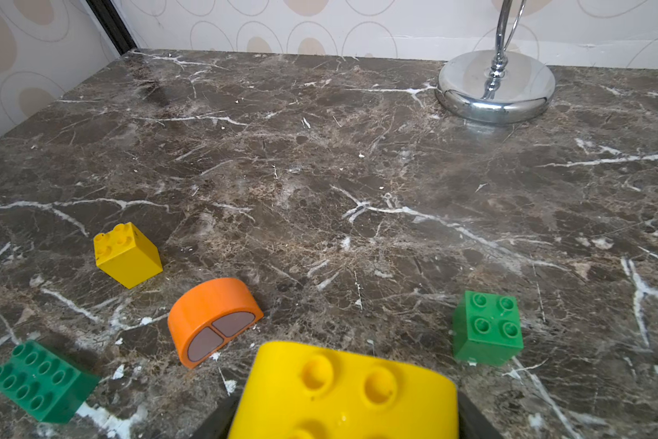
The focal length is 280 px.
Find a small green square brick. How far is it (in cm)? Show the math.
Pixel: (486, 325)
Endpoints: (483, 363), (493, 294)
Span in pixels = √((493 - 483)² + (363 - 294)²) = 70 px
Real span ≈ 4.5 cm
Depth = focal length · real span / span in pixels = 280 · 4.5 / 70 = 18.0 cm
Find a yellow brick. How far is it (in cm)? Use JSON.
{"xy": [128, 257], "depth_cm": 23.6}
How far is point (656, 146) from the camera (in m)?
0.301
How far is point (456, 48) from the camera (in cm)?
46.5
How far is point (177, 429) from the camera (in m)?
0.191
